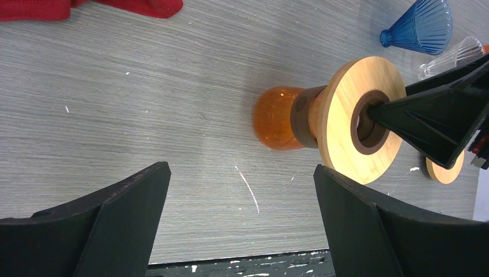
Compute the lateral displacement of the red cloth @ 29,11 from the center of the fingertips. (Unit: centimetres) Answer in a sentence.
Seen from the wrist camera, the red cloth @ 29,11 is offset from the fingertips by 18.7 cm left.
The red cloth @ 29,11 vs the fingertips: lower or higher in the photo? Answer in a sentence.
In the photo, the red cloth @ 29,11 appears higher than the fingertips.
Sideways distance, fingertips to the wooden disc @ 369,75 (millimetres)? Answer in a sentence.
Seen from the wrist camera, the wooden disc @ 369,75 is offset from the fingertips by 116 mm right.
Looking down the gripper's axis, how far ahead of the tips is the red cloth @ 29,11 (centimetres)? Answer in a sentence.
The approach depth from the fingertips to the red cloth @ 29,11 is about 14.5 cm.
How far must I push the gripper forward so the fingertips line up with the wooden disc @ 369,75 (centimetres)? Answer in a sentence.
The approach depth from the fingertips to the wooden disc @ 369,75 is about 10.7 cm.
